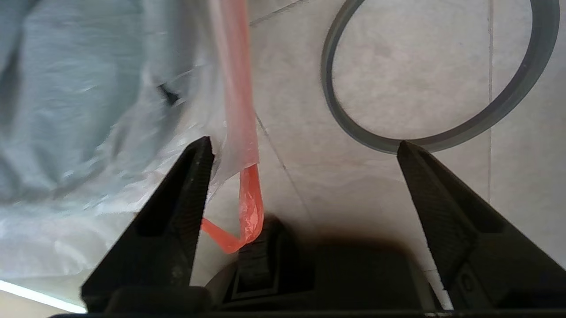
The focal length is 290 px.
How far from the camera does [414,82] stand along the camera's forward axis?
365 millimetres

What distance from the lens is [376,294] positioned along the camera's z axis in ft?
1.457

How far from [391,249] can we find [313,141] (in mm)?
317

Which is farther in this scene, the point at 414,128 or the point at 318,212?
the point at 318,212

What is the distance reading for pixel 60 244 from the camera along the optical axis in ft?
1.705

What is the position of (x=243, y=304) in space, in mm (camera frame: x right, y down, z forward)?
(-56, 214, 417)

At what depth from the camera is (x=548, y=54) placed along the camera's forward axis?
0.327m

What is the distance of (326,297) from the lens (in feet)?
1.363

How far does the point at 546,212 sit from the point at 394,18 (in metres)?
0.446

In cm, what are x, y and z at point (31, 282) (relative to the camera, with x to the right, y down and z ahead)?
(-71.3, 35.3, 81.2)

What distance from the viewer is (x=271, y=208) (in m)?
0.536

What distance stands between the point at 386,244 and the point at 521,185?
0.251m

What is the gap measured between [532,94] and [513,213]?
237 mm

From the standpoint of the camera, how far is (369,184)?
0.479 metres

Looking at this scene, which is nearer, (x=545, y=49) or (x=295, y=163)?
(x=545, y=49)

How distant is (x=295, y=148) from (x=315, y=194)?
107 millimetres

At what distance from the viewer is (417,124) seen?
1.321ft

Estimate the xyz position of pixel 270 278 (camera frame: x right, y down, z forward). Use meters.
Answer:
(-0.017, 0.182, 0.435)

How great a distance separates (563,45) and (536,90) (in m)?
0.056

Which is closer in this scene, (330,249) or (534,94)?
(534,94)

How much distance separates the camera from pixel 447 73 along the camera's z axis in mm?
355
